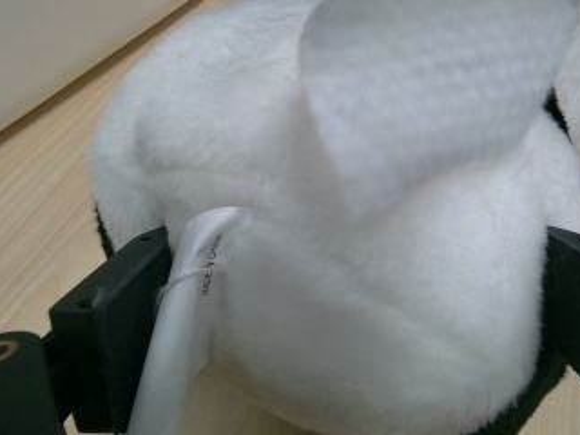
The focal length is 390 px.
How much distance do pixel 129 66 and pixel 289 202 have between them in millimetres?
228

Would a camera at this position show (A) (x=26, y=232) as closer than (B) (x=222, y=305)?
No

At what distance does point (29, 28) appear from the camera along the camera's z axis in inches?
7.85

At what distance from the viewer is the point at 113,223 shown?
93 millimetres

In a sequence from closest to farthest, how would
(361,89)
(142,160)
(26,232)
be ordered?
(361,89) < (142,160) < (26,232)

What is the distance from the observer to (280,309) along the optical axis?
0.227 feet

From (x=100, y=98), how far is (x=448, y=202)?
230mm

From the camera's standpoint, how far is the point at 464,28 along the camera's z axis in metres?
0.063

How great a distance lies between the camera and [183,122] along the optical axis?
0.260 feet

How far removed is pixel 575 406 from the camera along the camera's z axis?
0.480 feet

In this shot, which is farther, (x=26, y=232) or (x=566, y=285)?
(x=26, y=232)

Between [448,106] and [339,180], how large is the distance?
0.073ft

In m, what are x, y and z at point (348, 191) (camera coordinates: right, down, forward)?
(0.010, -0.004, 0.065)

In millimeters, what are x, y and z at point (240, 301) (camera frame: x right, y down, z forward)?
(-9, 15, 72)

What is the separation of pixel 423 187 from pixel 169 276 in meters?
0.052

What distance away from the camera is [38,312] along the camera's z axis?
0.577 ft

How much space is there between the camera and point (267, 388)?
0.075 metres

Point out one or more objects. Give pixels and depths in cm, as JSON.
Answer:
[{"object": "plush toy", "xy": [347, 225], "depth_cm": 6.6}]
